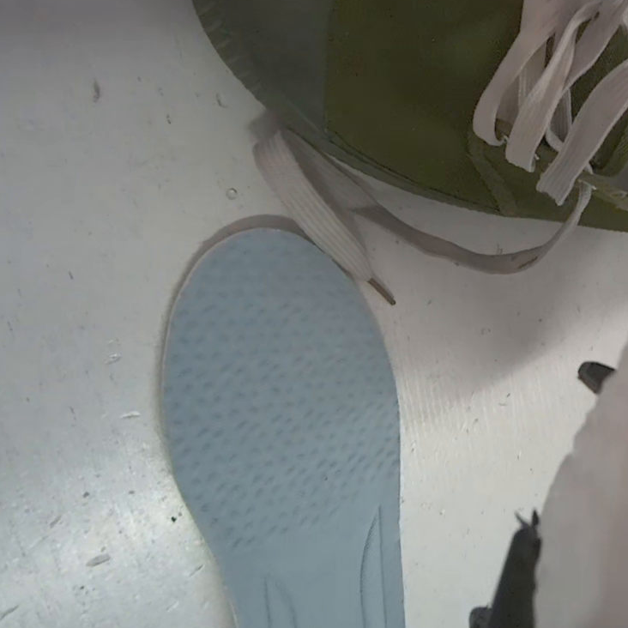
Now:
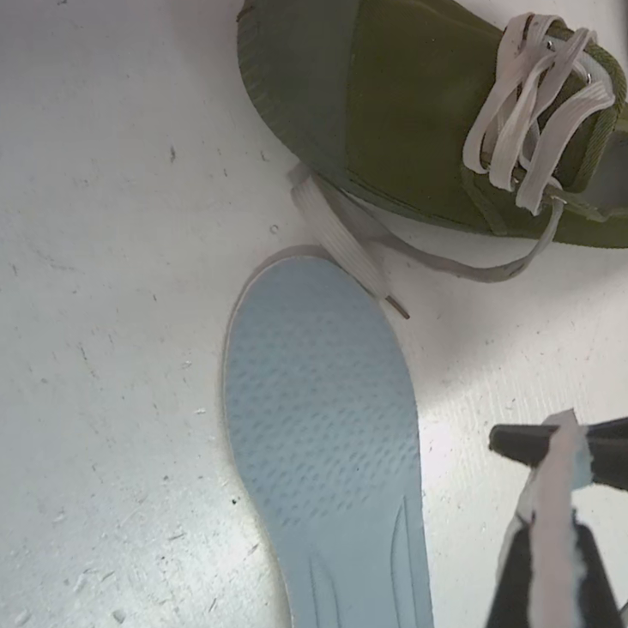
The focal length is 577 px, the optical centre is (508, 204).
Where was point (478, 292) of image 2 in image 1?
[479, 280]
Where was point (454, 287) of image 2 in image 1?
[450, 274]
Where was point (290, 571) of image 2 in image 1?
[239, 600]
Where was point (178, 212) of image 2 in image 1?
[104, 166]
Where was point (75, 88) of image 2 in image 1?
out of view
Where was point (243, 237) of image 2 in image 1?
[192, 201]
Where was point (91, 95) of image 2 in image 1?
out of view
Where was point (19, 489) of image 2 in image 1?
out of view
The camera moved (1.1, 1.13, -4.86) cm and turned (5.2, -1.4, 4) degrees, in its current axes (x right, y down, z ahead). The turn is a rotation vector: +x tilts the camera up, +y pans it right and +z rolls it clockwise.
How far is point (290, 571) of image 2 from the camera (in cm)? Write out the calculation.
In image 1: (239, 600)
Lens distortion: small, but non-square pixels can throw off triangulation
Estimated depth ~ 24.0 cm
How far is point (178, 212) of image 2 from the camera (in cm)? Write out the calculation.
In image 1: (104, 166)
Lens distortion: small
With the camera's turn undone = (104, 166) rotated by (-5.2, 1.4, -4) degrees = (125, 246)
Parallax in x = 125 - 178 = -53 px
Pixels from centre = 125 - 508 = -383 px
Depth = (focal length * move right - pixels from centre * move ahead) / parallax = (577 * 1.1 - (-383) * (-4.86)) / (-53) = (634.7 - 1861.38) / (-53) = -1226.68 / (-53) = 23.1 cm
